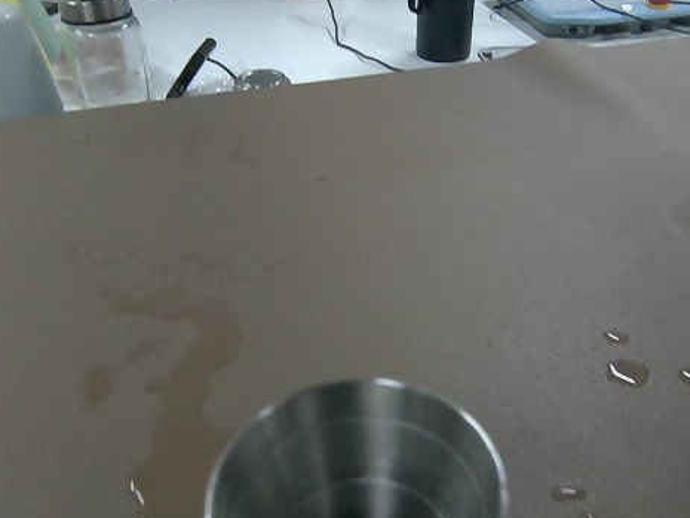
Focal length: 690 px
Input: Which lies at the greater depth: the spot at (487, 97) or the spot at (652, 319)?
Output: The spot at (487, 97) sits farther back.
Input: Which one is more distant from the lens: the spot at (540, 110) or the spot at (640, 355)?
Output: The spot at (540, 110) is more distant.
Input: Distance of the spot at (181, 413) from the lens?
Output: About 274 mm.
